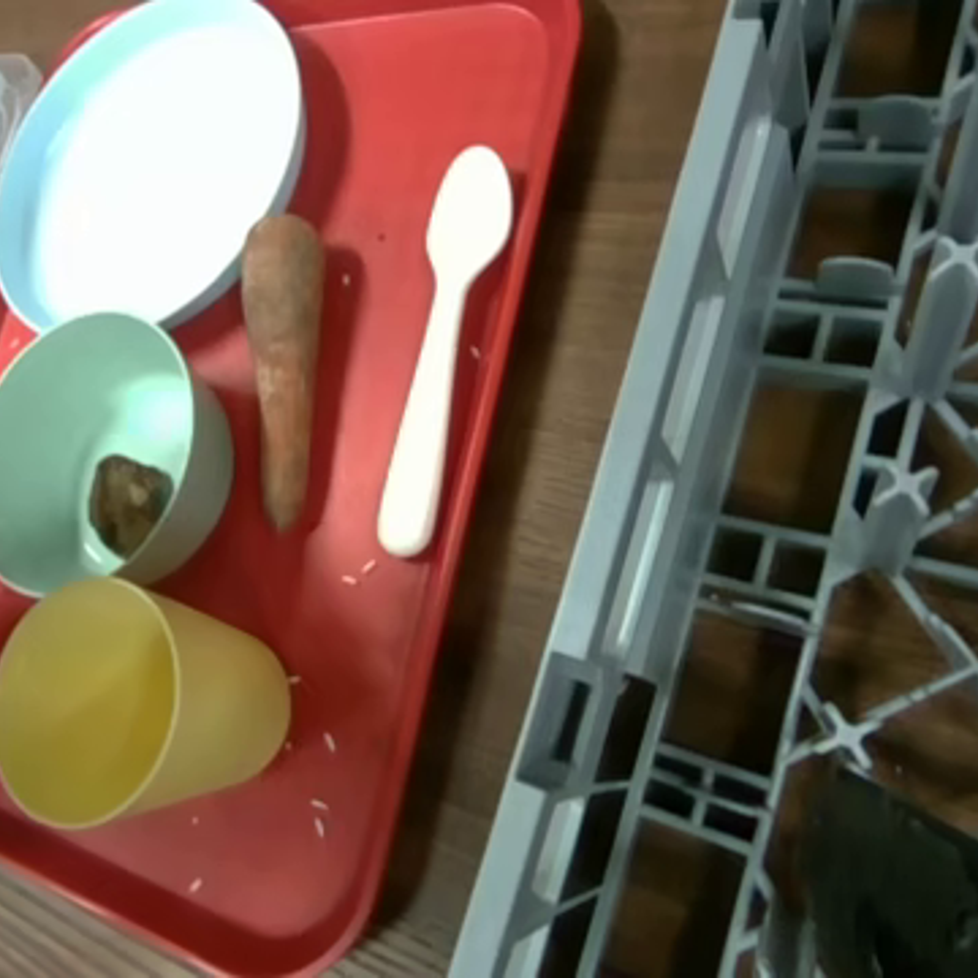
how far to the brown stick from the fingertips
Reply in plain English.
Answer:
The distance from the fingertips to the brown stick is 26.4cm.
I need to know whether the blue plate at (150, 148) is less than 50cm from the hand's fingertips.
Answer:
Yep.
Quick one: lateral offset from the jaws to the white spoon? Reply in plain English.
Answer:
In the left-right direction, the white spoon is displaced from the claw by 2.1cm to the right.
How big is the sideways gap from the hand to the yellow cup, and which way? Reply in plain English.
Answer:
The TCP must translate sideways to align with the yellow cup, by 9.0cm to the left.
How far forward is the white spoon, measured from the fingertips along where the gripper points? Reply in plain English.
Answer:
Projected onto the approach axis, the distance from the fingertips to the white spoon comes to 25.1cm.
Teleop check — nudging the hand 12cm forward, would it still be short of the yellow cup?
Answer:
Yep.
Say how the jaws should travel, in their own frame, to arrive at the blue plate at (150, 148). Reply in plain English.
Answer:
The fingertips will meet the blue plate at (150, 148) after a gripper-frame move of 11.7cm to the left, 4.3cm up and 39.4cm forward.
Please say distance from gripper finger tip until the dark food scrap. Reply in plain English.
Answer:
The dark food scrap is located 29.0cm from the end effector's fingertips.
